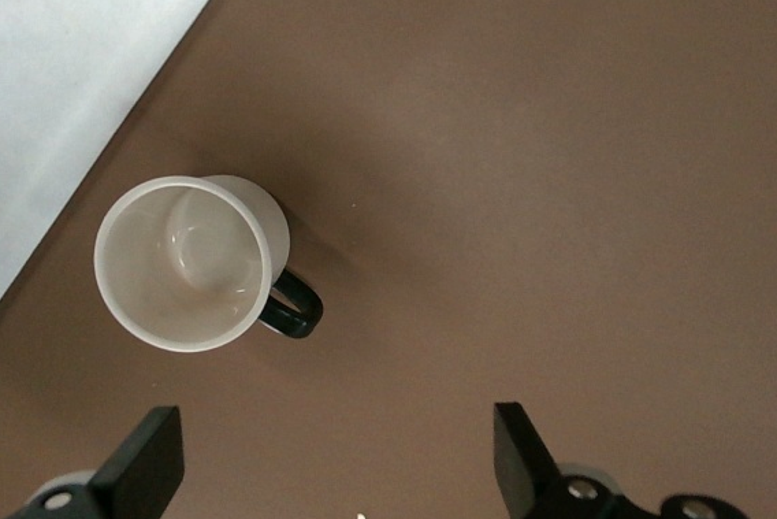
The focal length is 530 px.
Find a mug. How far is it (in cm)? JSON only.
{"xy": [189, 249], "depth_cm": 36.5}
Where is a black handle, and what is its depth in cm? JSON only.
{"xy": [293, 322], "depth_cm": 30.1}
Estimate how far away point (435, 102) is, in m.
0.35
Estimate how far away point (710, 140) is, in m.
0.35
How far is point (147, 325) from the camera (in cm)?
29.5
